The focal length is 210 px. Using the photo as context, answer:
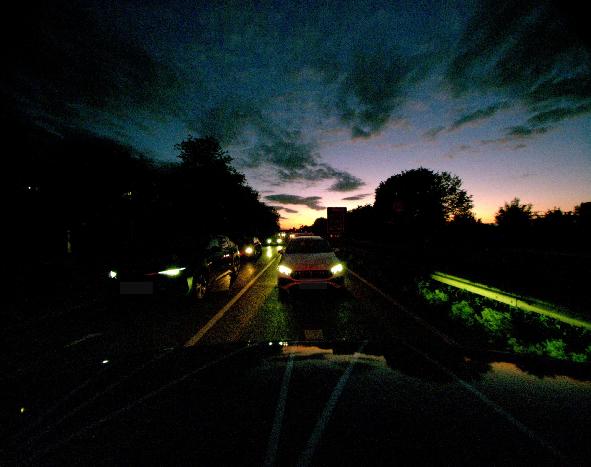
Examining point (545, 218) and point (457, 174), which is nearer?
point (457, 174)

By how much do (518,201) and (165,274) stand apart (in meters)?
40.5

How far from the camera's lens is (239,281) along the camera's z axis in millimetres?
7661

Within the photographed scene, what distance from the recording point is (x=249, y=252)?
12751mm

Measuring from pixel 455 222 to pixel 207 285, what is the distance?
1332 inches

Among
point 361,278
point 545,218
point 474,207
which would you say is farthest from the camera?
point 545,218

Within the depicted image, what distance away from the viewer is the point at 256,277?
319 inches

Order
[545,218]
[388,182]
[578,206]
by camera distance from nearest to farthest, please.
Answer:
[388,182]
[545,218]
[578,206]

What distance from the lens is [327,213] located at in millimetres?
26172

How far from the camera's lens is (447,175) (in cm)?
2952

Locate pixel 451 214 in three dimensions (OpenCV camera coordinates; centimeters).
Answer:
(2165, -297, 2896)

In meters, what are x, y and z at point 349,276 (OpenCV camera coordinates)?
(2.02, 1.54, 7.91)

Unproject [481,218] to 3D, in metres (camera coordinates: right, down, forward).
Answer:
(55.27, -5.29, 62.03)

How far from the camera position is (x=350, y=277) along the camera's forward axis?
300 inches

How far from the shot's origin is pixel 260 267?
10456 millimetres

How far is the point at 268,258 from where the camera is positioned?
14290 mm

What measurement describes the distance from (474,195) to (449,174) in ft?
13.9

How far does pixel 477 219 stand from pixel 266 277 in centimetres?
7596

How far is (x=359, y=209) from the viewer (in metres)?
58.9

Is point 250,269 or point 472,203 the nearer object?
point 250,269

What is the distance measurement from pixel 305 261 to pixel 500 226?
37867 millimetres

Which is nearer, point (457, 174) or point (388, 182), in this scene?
point (457, 174)

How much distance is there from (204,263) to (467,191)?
37.4m
